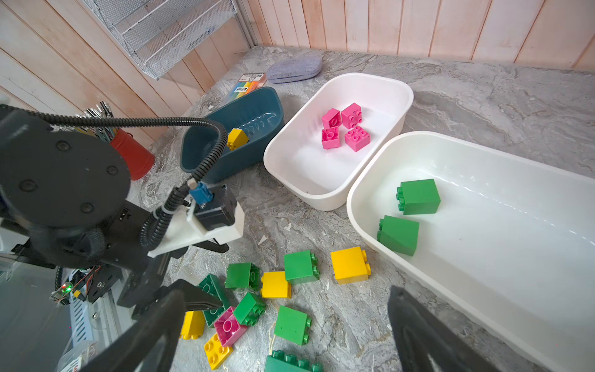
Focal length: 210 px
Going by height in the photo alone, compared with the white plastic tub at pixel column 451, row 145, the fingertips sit lower.
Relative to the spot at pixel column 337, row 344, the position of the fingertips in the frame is higher.
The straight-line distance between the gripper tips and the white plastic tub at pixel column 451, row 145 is 284 millimetres.
